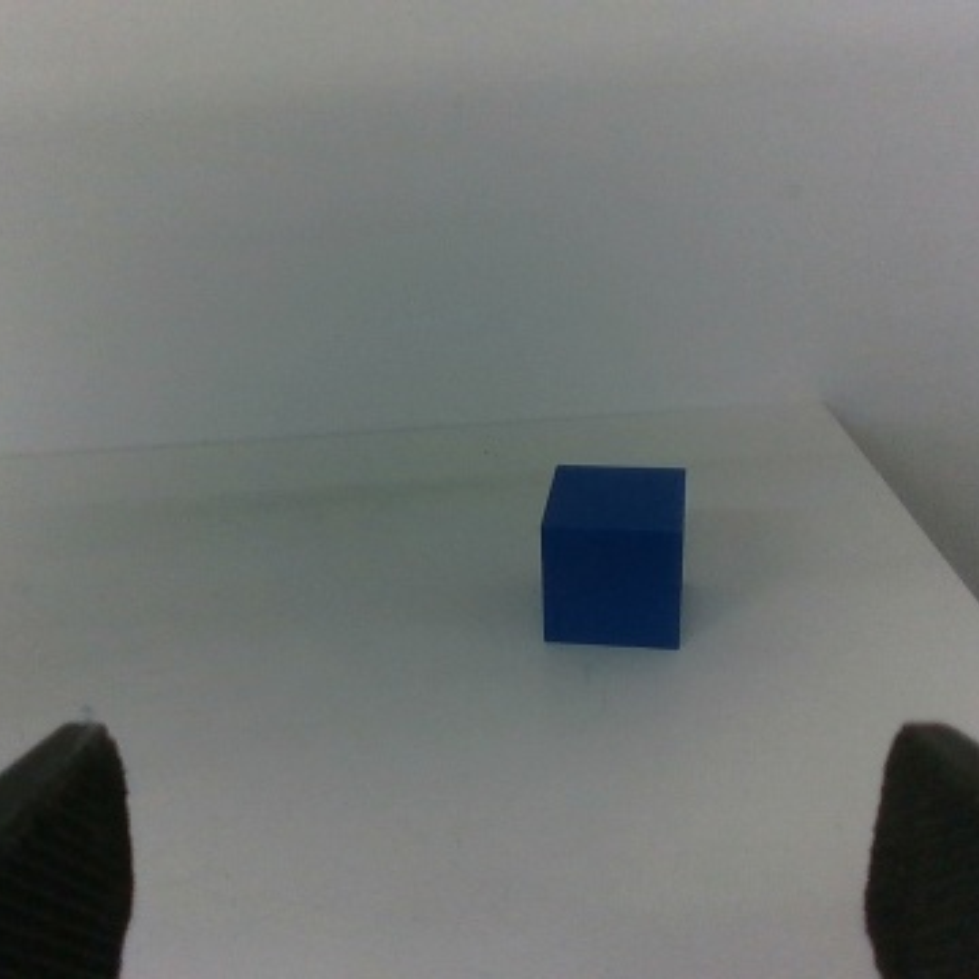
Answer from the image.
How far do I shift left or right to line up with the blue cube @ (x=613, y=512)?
Best guess: 6 cm to the right.
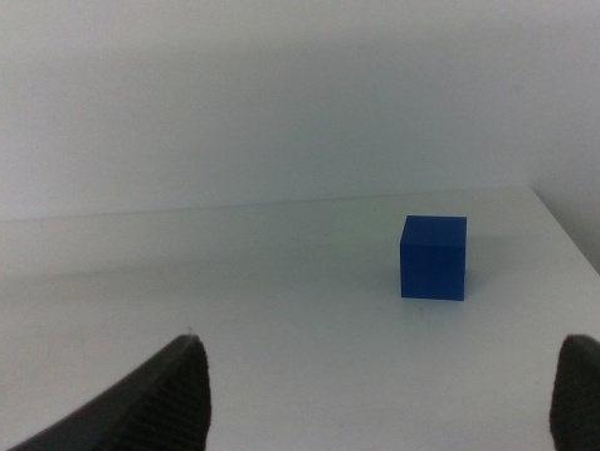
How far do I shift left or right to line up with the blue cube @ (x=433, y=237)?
Best guess: 6 cm to the right.
